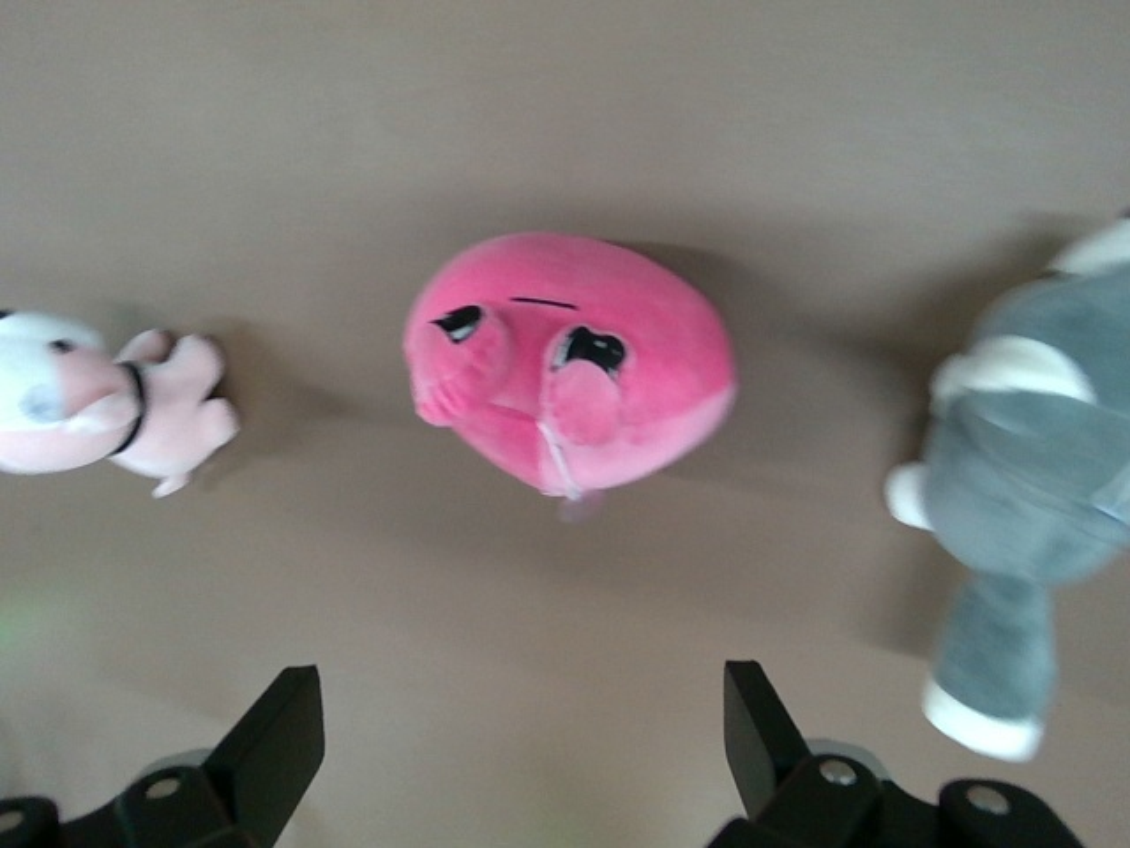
- Could a parallel gripper set to 10 cm close around the pink toy located at x=567, y=354?
a) Yes
b) No
- b)
- Please tell me the depth of the small plush located at x=1017, y=486 as seen from the camera.
a) 16 cm
b) 31 cm
- b)
